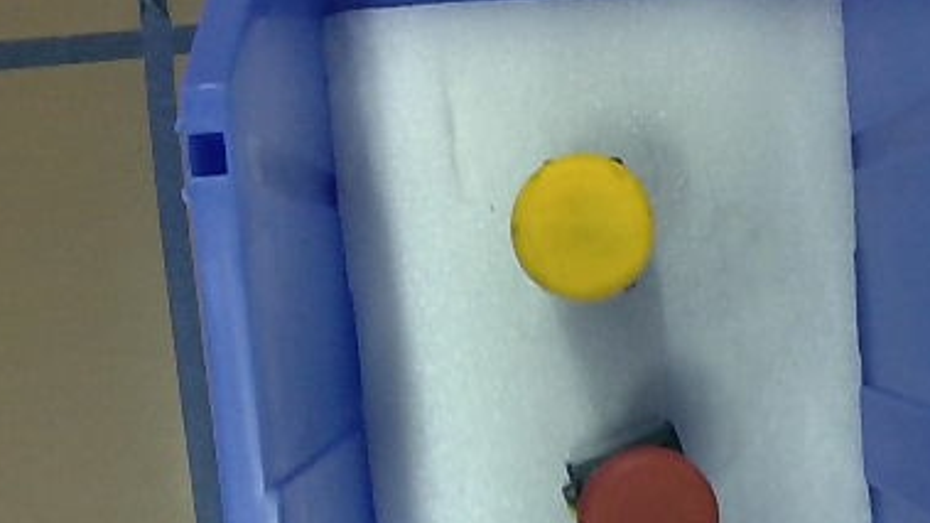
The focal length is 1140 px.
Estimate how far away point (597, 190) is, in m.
0.302
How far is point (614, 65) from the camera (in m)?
0.377
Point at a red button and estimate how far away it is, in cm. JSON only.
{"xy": [646, 507], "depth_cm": 30.8}
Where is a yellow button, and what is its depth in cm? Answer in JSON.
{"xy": [580, 217], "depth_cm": 30.2}
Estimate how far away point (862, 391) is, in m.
0.383
